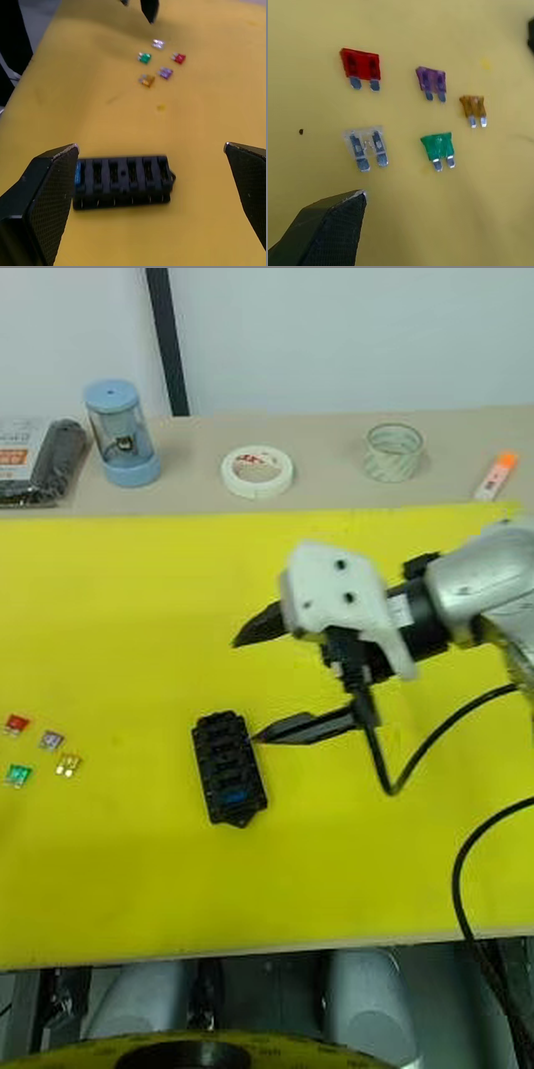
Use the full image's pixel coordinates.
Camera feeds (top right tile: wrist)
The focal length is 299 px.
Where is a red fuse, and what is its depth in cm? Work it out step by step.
Pixel: (361, 65)
Opposite edges: (344, 68), (380, 71)
Span in pixels = sqrt((380 - 344)^2 + (71 - 68)^2) = 36 px
Physical span: about 1.8 cm
Depth = focal length * physical span / span in pixels = 299 * 1.8 / 36 = 15.0 cm
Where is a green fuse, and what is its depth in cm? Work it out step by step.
Pixel: (437, 148)
Opposite edges: (435, 134), (441, 169)
Span in pixels = sqrt((441 - 435)^2 + (169 - 134)^2) = 36 px
Physical span: about 1.9 cm
Depth = focal length * physical span / span in pixels = 299 * 1.9 / 36 = 15.8 cm
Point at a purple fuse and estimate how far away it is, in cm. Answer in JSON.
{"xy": [431, 77], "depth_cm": 17.3}
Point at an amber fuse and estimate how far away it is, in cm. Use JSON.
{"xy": [473, 108], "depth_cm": 18.6}
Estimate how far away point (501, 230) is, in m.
0.169
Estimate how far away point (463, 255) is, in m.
0.147
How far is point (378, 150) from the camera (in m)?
0.138
